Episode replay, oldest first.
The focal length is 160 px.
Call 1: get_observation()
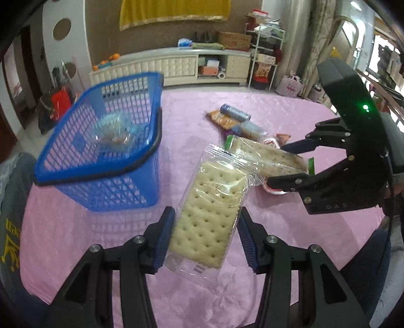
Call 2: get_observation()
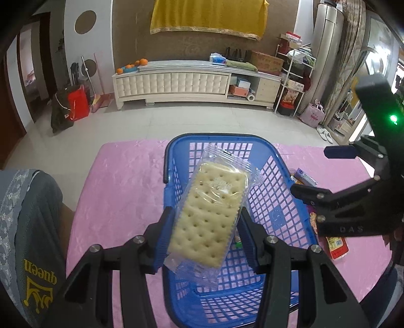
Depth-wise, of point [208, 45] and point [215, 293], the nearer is point [215, 293].
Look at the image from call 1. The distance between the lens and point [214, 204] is 10.9 centimeters.
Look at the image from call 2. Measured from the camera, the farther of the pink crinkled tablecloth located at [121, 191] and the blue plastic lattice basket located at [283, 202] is the pink crinkled tablecloth.
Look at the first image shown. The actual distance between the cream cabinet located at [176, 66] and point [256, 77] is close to 86.8 centimeters.
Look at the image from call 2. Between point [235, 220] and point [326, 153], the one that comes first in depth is point [235, 220].
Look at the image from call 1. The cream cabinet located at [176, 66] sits 121.8 centimeters from the camera.
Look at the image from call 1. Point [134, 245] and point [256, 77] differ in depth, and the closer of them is point [134, 245].
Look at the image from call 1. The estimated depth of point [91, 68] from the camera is 112.9 centimeters.
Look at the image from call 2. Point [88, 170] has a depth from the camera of 80.6 centimeters.
